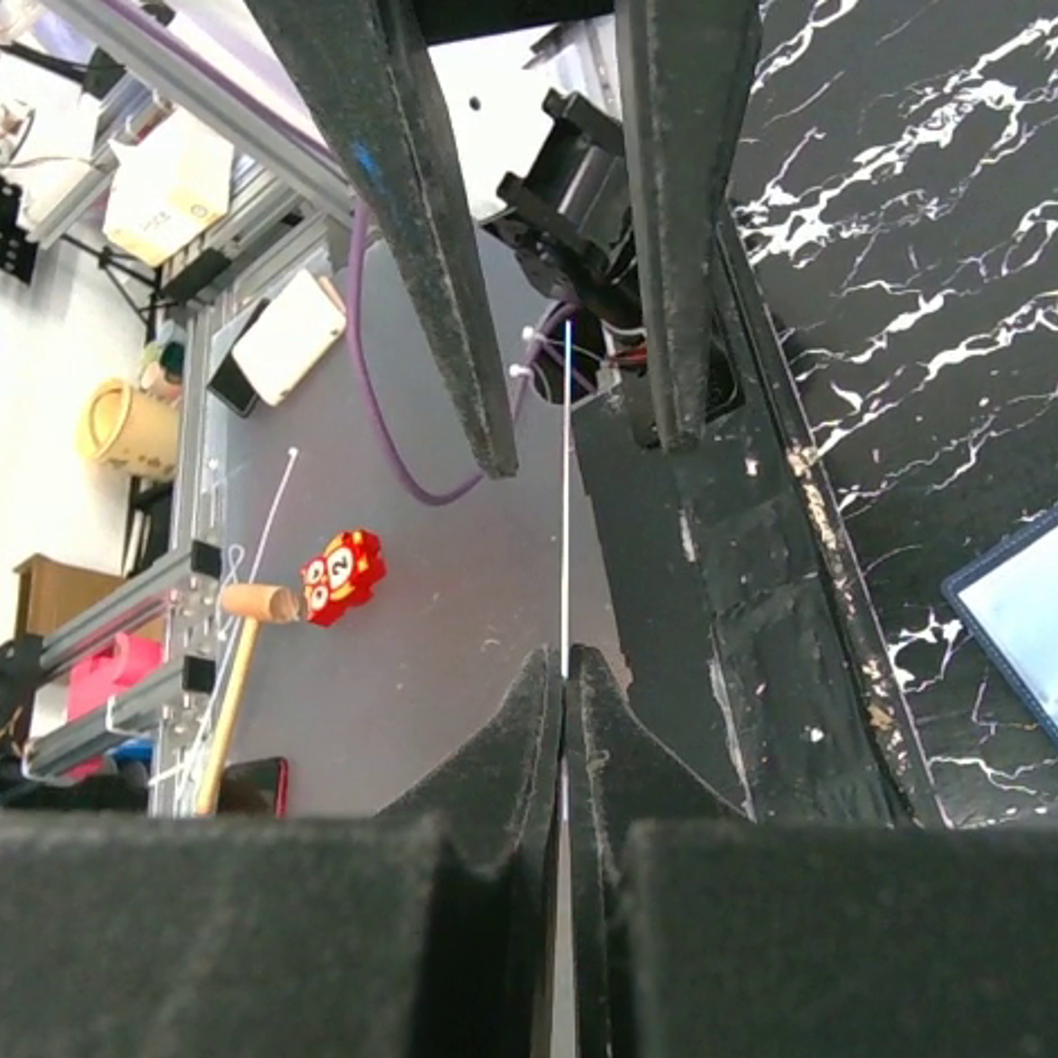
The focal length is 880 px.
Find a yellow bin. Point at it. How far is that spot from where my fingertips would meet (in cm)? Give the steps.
Where the fingertips would meet: pixel (567, 665), depth ≈ 14.9 cm
Yellow bin: pixel (129, 432), depth ≈ 234.0 cm
Ahead = object depth - fingertip depth = 234.0 - 14.9 = 219.1 cm
Right of the fingertips ≈ -119.3 cm
Down from the fingertips ≈ -32.9 cm
Total distance = √(ahead² + right² + down²) = √(219.1² + (-119.3)² + (-32.9)²) = 251.6 cm
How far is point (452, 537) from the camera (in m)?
0.605
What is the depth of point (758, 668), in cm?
44.2
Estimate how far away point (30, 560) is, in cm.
210.6
